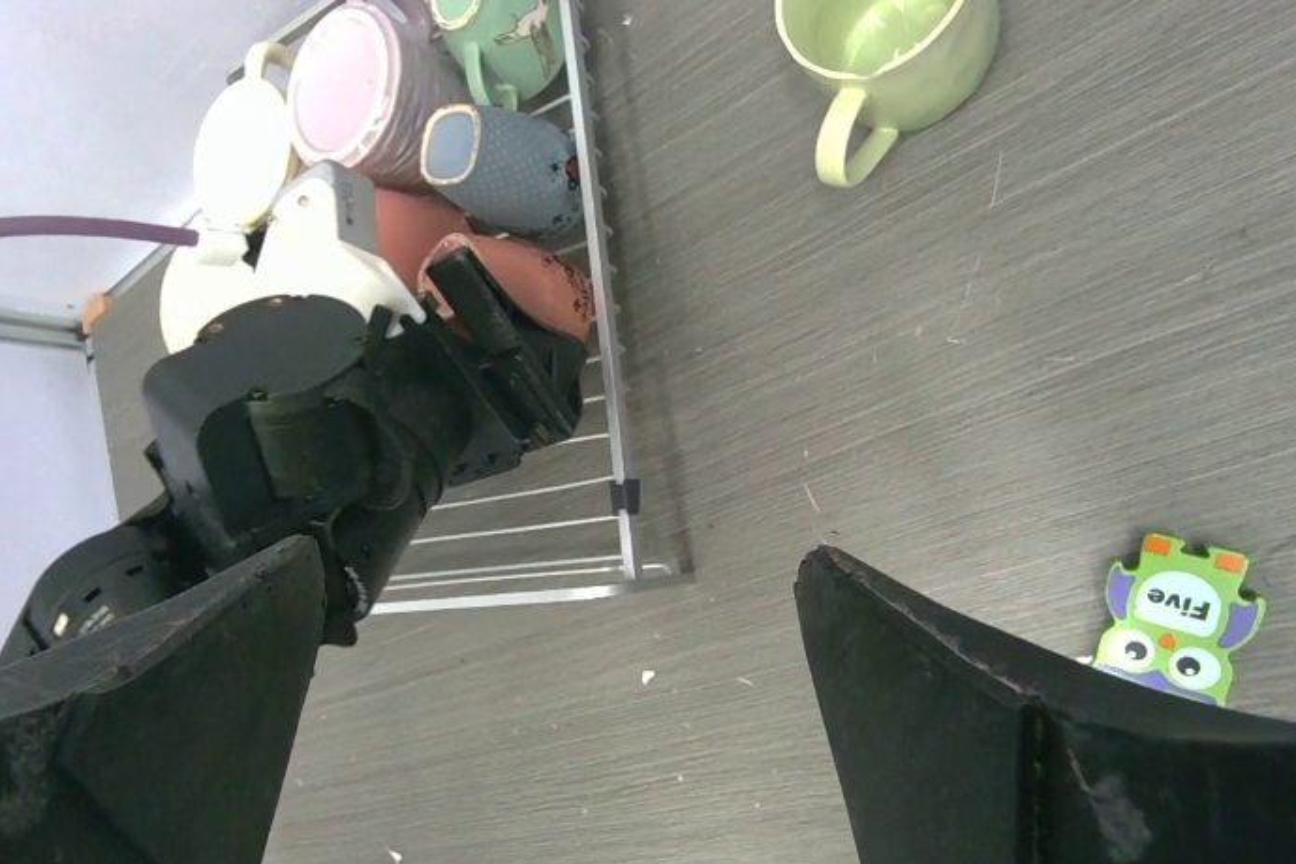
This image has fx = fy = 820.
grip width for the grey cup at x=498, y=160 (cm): 6.0
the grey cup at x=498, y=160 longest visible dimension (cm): 9.4
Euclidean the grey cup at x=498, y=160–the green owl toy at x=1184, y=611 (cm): 38.3
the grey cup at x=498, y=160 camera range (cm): 42.8
